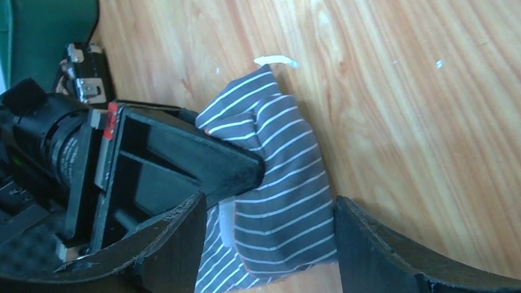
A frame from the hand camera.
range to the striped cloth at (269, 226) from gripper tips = 13 millimetres.
